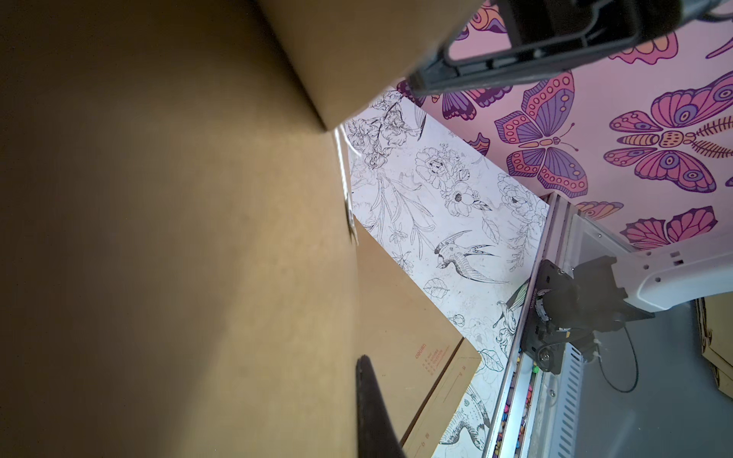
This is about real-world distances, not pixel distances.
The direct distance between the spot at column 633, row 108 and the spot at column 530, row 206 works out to 9.1 inches.
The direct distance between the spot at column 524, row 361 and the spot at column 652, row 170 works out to 17.6 inches.
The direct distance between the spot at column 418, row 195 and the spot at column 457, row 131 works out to 11.0 inches.
